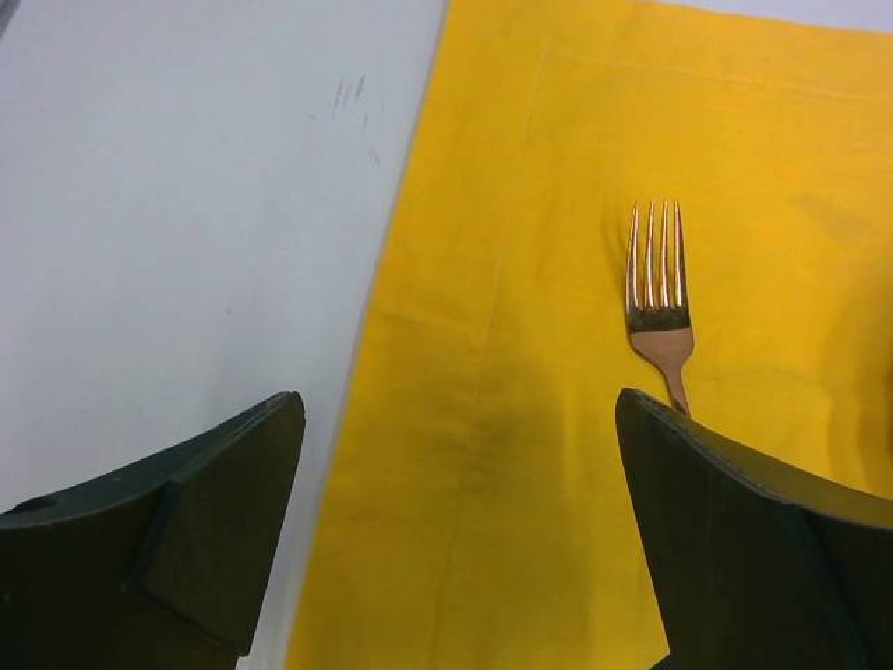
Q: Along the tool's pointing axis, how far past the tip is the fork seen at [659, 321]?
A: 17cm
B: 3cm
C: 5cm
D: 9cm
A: C: 5cm
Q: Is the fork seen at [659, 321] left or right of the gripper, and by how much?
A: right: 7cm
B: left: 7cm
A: A: right: 7cm
